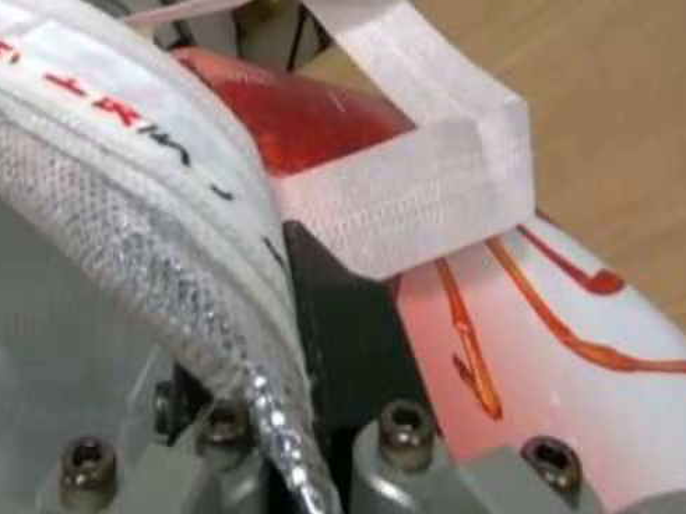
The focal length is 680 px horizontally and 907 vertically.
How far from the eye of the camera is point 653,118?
0.485 meters

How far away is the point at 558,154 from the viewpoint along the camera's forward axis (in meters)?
0.504

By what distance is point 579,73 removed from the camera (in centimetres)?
53.9

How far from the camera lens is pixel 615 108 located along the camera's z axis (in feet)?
1.656

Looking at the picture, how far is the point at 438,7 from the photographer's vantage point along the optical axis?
2.213ft

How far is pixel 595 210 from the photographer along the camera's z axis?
465mm

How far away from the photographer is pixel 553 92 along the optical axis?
0.540 metres

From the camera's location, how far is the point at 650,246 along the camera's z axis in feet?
1.421
